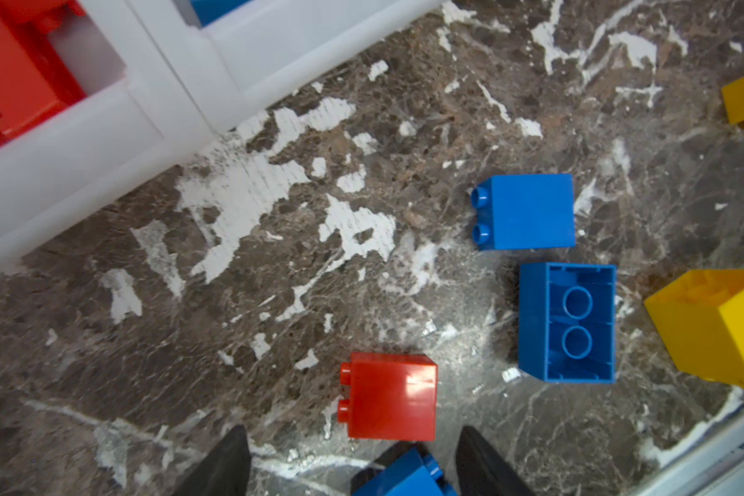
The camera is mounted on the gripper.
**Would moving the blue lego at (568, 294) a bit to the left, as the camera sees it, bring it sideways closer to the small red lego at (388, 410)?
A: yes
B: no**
A

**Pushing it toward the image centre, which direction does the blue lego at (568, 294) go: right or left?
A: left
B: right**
A

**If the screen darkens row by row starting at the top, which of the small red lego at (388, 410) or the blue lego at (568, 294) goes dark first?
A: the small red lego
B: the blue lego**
B

